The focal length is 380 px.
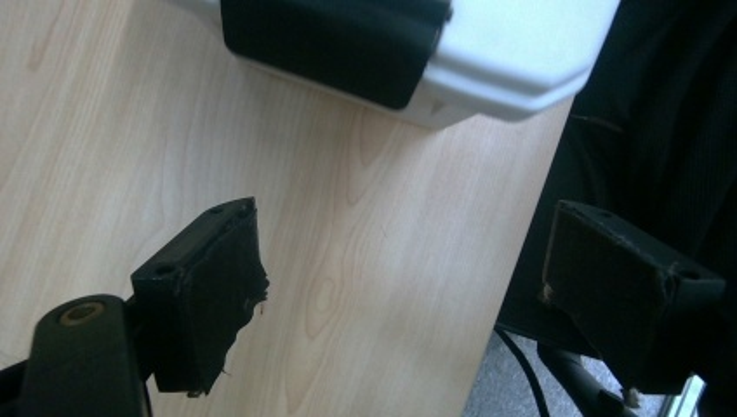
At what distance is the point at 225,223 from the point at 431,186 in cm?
20.0

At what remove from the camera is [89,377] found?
5.0cm

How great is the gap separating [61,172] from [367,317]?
0.229 meters

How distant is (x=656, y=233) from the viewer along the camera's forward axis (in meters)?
0.293

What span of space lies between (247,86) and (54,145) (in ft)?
0.440

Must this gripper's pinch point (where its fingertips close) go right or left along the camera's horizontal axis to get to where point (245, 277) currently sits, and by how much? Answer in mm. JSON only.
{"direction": "left", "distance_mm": 38}

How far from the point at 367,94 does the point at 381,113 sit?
129mm

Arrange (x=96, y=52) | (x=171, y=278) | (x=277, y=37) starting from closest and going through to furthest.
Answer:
1. (x=171, y=278)
2. (x=277, y=37)
3. (x=96, y=52)

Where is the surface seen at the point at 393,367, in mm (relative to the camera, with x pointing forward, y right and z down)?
(271, 18, 114)

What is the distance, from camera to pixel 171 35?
0.249 m

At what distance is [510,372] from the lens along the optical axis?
85.3 cm

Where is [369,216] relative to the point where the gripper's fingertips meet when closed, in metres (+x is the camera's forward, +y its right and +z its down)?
(0.150, -0.009, -0.002)

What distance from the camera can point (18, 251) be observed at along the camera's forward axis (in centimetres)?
25.3

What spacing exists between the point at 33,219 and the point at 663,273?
0.334 meters

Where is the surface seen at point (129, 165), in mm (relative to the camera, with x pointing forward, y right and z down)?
(253, -162, -29)

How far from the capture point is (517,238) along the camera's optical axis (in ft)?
0.891

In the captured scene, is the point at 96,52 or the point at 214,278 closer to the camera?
the point at 214,278

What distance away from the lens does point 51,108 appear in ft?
0.813

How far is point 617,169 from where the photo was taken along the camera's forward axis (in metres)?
0.301

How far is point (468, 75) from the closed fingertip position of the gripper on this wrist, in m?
0.057

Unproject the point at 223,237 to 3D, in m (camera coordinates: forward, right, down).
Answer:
(0.078, -0.030, 0.006)

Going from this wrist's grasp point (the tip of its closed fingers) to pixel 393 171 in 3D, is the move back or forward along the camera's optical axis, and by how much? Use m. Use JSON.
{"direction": "forward", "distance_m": 0.149}

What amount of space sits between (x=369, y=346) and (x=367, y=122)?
0.519 feet

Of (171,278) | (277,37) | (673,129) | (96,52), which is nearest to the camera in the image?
(171,278)

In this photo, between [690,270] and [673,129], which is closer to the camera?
[690,270]

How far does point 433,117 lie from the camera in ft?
0.703
